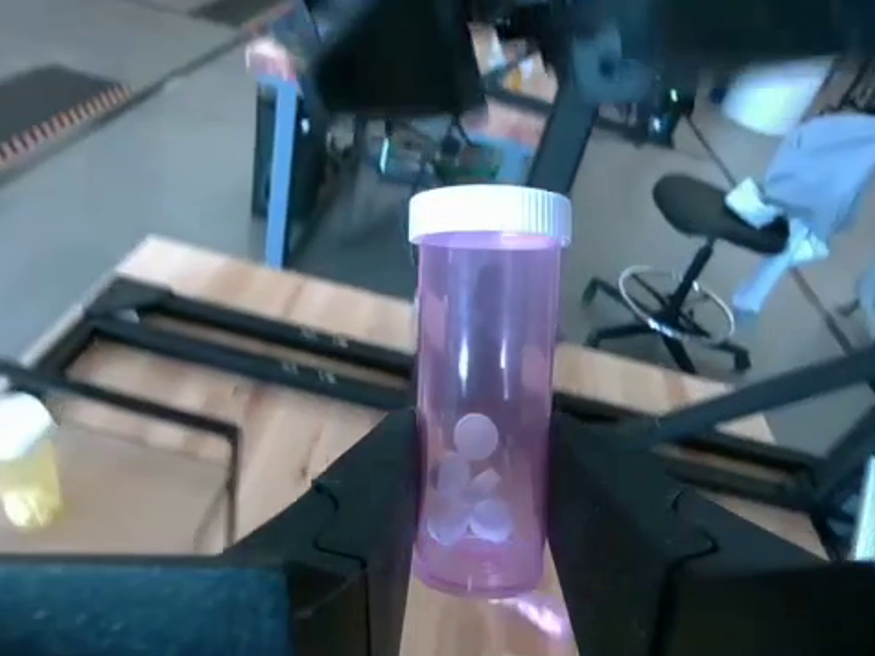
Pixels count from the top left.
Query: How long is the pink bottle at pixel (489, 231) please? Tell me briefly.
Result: Somewhere around 6.5 centimeters.
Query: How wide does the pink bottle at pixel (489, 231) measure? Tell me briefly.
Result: It's about 2.2 centimeters across.
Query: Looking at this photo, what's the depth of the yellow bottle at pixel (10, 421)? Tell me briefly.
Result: The depth is 24.0 centimeters.
